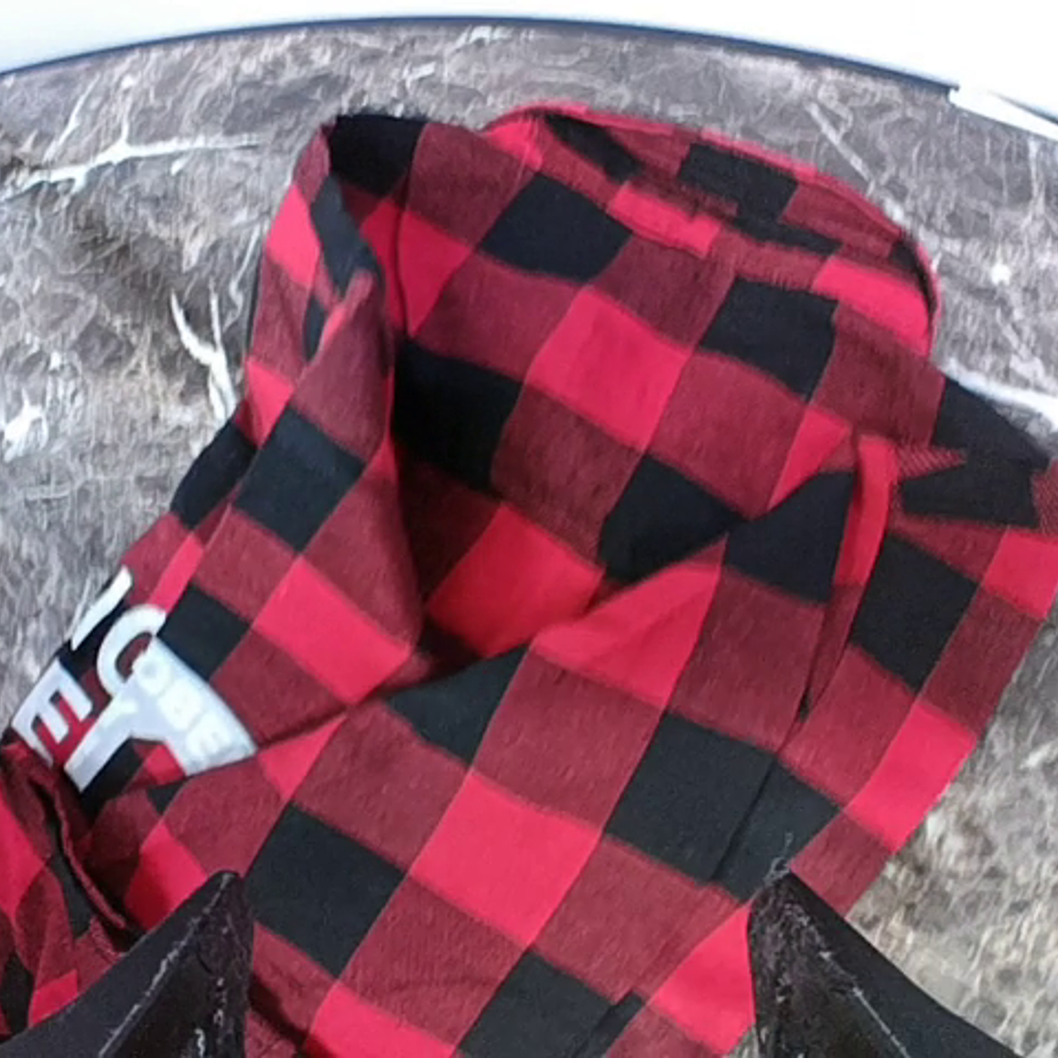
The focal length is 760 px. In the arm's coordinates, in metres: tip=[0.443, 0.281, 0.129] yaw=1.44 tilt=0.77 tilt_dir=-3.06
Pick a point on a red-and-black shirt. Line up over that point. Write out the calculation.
Red-and-black shirt: at (587, 554)
Spot straight below the gripper: (577, 841)
Error right in the image ≈ 0.003 m
Error up in the image ≈ 0.078 m
Image right, in the arm's axes = (cos(yaw), sin(yaw)) = (cos(1.44), sin(1.44)) = (0.130, 0.991)
Image up, in the arm's axes = (-sin(yaw), cos(yaw)) = (-0.991, 0.130)
Move = error right × image right + error up × image up = 0.003 × (0.130, 0.991) + 0.078 × (-0.991, 0.130) = (-0.077, 0.013) m
New position = tip + move = (0.443, 0.281) + (-0.077, 0.013) = (0.366, 0.294) m
Length of the move = √((-0.077)² + 0.013²) = 0.078 m
Lined up before the move (within 0.02 m)? 0.078 ≥ 0.02, so no
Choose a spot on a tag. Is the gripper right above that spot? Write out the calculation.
Tag: at (131, 697)
Spot straight below the gripper: (577, 841)
Error right in the image ≈ -0.148 m
Error up in the image ≈ 0.037 m
Image right, in the arm's axes = (cos(yaw), sin(yaw)) = (cos(1.44), sin(1.44)) = (0.130, 0.991)
Image up, in the arm's axes = (-sin(yaw), cos(yaw)) = (-0.991, 0.130)
Move = error right × image right + error up × image up = -0.148 × (0.130, 0.991) + 0.037 × (-0.991, 0.130) = (-0.056, -0.142) m
New position = tip + move = (0.443, 0.281) + (-0.056, -0.142) = (0.387, 0.139) m
Length of the move = √((-0.056)² + (-0.142)²) = 0.153 m
Lined up (within 0.02 m)? 0.153 ≥ 0.02, so no
